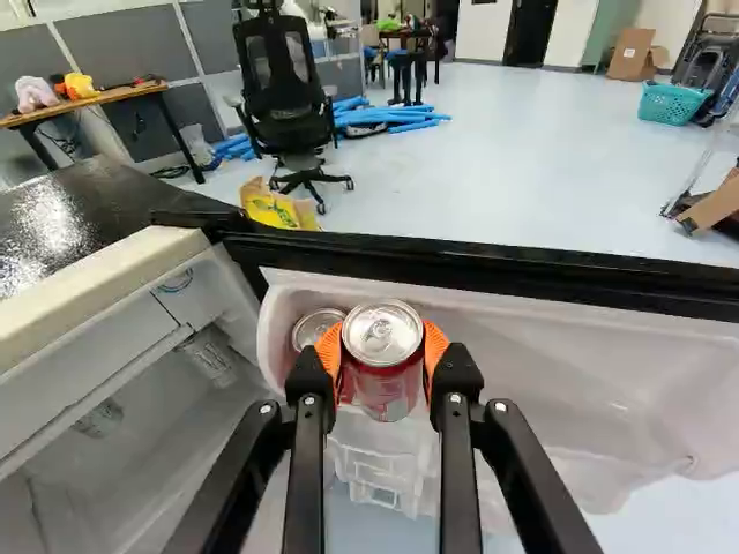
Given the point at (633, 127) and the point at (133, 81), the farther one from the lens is the point at (633, 127).
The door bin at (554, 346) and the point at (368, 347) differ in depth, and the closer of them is the point at (368, 347).
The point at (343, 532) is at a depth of 68 cm.
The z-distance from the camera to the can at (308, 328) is 25 cm.
